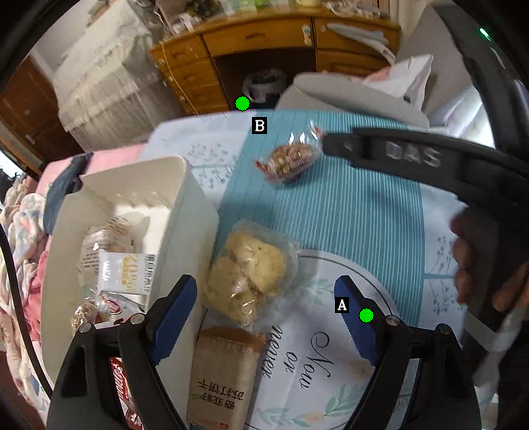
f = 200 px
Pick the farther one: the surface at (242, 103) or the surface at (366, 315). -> the surface at (242, 103)
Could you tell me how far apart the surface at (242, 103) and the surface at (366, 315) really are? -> 133.0 centimetres
